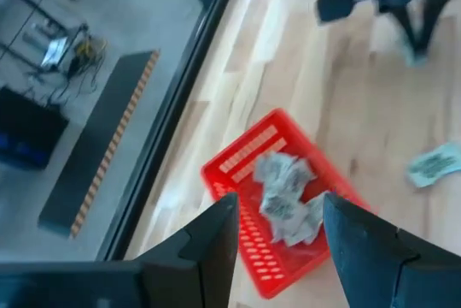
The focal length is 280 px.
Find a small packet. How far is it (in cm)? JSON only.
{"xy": [445, 161], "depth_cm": 25.3}
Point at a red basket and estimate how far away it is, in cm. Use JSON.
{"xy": [277, 263], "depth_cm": 27.8}
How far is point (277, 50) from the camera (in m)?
0.410
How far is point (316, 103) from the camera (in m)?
0.345
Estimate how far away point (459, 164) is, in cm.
24.8
